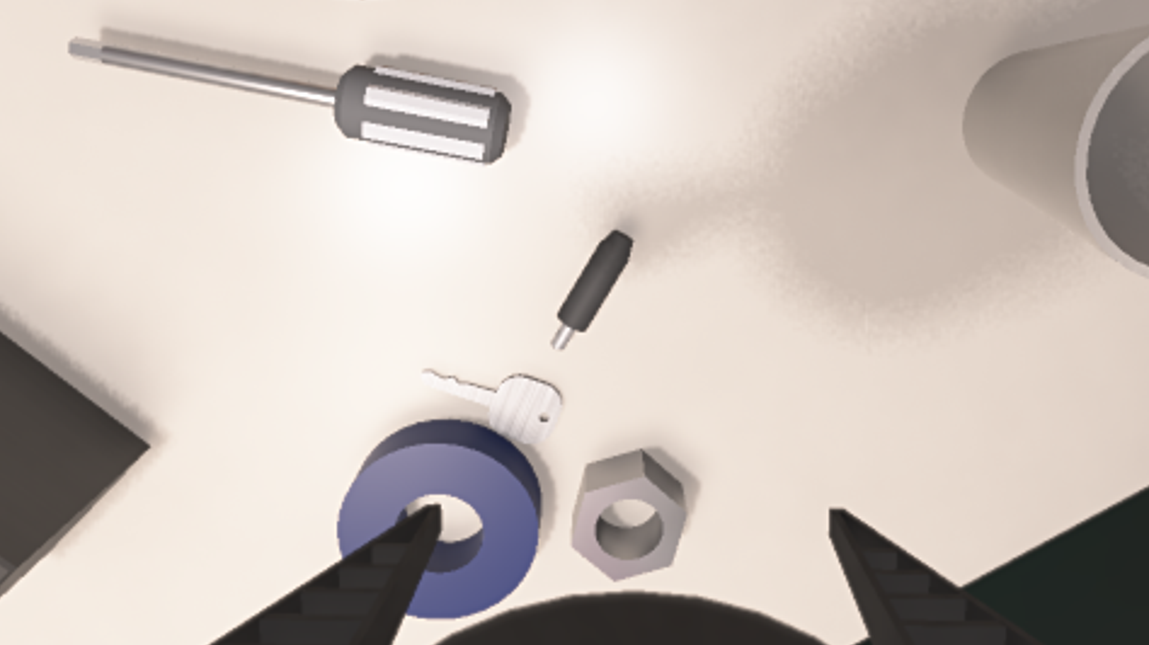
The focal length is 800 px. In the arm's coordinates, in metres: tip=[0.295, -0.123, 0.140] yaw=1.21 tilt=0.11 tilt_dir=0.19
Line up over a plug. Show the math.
Plug: pixel (592, 287)
Going straight down, the gripper lands at: (618, 309)
Error right in the picture ≈ -0.010 m
Error up in the picture ≈ 0.012 m
Picture right, in the arm's axes = (cos(yaw), sin(yaw)) = (cos(1.21), sin(1.21)) = (0.353, 0.936)
Picture up, in the arm's axes = (-sin(yaw), cos(yaw)) = (-0.936, 0.353)
Move = error right × picture right + error up × picture up = -0.010 × (0.353, 0.936) + 0.012 × (-0.936, 0.353) = (-0.015, -0.005) m
Target = tip + move = (0.295, -0.123) + (-0.015, -0.005) = (0.280, -0.128) m
Distance to move = √((-0.015)² + (-0.005)²) = 0.016 m
Lined up before the move (within 0.02 m)? 0.016 < 0.02, so yes
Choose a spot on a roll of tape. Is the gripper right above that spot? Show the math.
Roll of tape: pixel (461, 474)
Going straight down, the gripper lands at: (618, 309)
Error right in the picture ≈ -0.056 m
Error up in the picture ≈ -0.054 m
Picture right, in the arm's axes = (cos(yaw), sin(yaw)) = (cos(1.21), sin(1.21)) = (0.353, 0.936)
Picture up, in the arm's axes = (-sin(yaw), cos(yaw)) = (-0.936, 0.353)
Move = error right × picture right + error up × picture up = -0.056 × (0.353, 0.936) + (-0.054) × (-0.936, 0.353) = (0.031, -0.071) m
Target = tip + move = (0.295, -0.123) + (0.031, -0.071) = (0.326, -0.194) m
Distance to move = √(0.031² + (-0.071)²) = 0.077 m
Lined up (within 0.02 m)? 0.077 ≥ 0.02, so no
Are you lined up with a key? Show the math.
Key: pixel (510, 403)
Going straight down, the gripper lands at: (618, 309)
Error right in the picture ≈ -0.040 m
Error up in the picture ≈ -0.035 m
Picture right, in the arm's axes = (cos(yaw), sin(yaw)) = (cos(1.21), sin(1.21)) = (0.353, 0.936)
Picture up, in the arm's axes = (-sin(yaw), cos(yaw)) = (-0.936, 0.353)
Move = error right × picture right + error up × picture up = -0.040 × (0.353, 0.936) + (-0.035) × (-0.936, 0.353) = (0.019, -0.050) m
Target = tip + move = (0.295, -0.123) + (0.019, -0.050) = (0.314, -0.173) m
Distance to move = √(0.019² + (-0.050)²) = 0.053 m
Lined up (within 0.02 m)? 0.053 ≥ 0.02, so no
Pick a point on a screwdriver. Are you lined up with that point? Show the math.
Screwdriver: pixel (357, 100)
Going straight down, the gripper lands at: (618, 309)
Error right in the picture ≈ -0.082 m
Error up in the picture ≈ 0.076 m
Picture right, in the arm's axes = (cos(yaw), sin(yaw)) = (cos(1.21), sin(1.21)) = (0.353, 0.936)
Picture up, in the arm's axes = (-sin(yaw), cos(yaw)) = (-0.936, 0.353)
Move = error right × picture right + error up × picture up = -0.082 × (0.353, 0.936) + 0.076 × (-0.936, 0.353) = (-0.100, -0.050) m
Target = tip + move = (0.295, -0.123) + (-0.100, -0.050) = (0.195, -0.173) m
Distance to move = √((-0.100)² + (-0.050)²) = 0.112 m
Lined up (within 0.02 m)? 0.112 ≥ 0.02, so no
